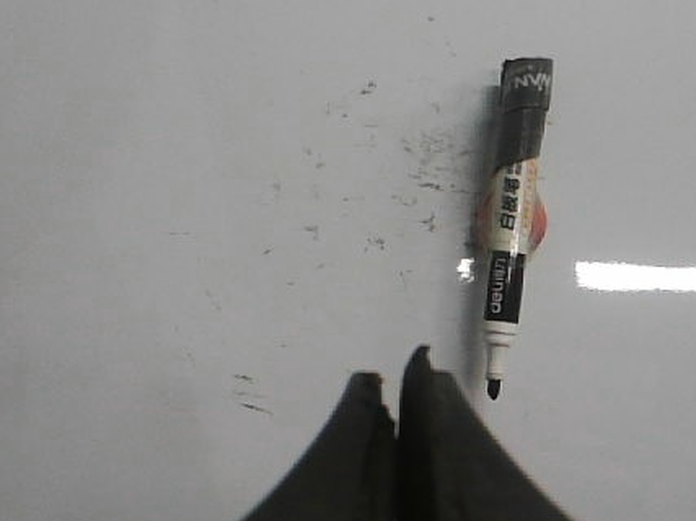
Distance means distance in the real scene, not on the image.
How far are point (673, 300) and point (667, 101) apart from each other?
3.43 inches

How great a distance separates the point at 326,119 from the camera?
349mm

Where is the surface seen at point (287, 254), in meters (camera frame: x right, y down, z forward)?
(-0.026, -0.002, 0.345)

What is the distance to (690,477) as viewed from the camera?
329 millimetres

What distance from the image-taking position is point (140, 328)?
347mm

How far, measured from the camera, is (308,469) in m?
0.094

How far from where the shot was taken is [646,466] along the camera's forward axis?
1.085 ft

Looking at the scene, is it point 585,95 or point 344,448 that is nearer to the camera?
point 344,448

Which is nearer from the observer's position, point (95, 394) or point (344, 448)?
point (344, 448)

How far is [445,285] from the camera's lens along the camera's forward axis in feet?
1.119

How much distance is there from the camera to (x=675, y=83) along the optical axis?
0.342 meters

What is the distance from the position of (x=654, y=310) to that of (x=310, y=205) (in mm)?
154

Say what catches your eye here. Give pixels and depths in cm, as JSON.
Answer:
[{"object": "marker pen", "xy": [514, 227], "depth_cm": 31.4}]

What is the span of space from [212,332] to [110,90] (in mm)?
114

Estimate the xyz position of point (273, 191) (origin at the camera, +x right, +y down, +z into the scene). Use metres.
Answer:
(-0.032, -0.030, 0.348)

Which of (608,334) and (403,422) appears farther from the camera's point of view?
(608,334)

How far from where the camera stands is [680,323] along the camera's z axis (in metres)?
0.334

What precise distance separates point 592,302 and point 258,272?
0.472 feet
